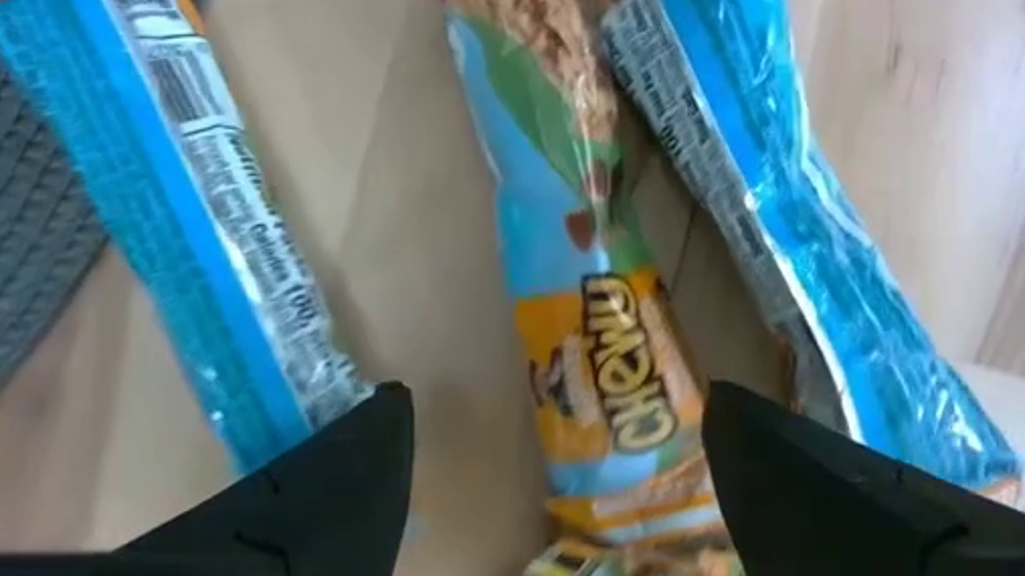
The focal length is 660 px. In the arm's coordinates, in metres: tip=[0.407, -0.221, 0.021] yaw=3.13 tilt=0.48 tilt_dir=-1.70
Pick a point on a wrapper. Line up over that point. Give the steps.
Wrapper: pixel (85, 15)
Where the gripper would land: (569, 412)
Gap right in the image ≈ -0.085 m
Gap up in the image ≈ 0.068 m
Image right, in the arm's axes = (cos(yaw), sin(yaw)) = (cos(3.13), sin(3.13)) = (-1.000, 0.012)
Image up, in the arm's axes = (-sin(yaw), cos(yaw)) = (-0.012, -1.000)
Move = gap right × image right + gap up × image up = -0.085 × (-1.000, 0.012) + 0.068 × (-0.012, -1.000) = (0.084, -0.069) m
New position = tip + move = (0.407, -0.221) + (0.084, -0.069) = (0.491, -0.290) m
Distance to move = √(0.084² + (-0.069)²) = 0.109 m
Lined up before the move (within 0.02 m)? 0.109 ≥ 0.02, so no
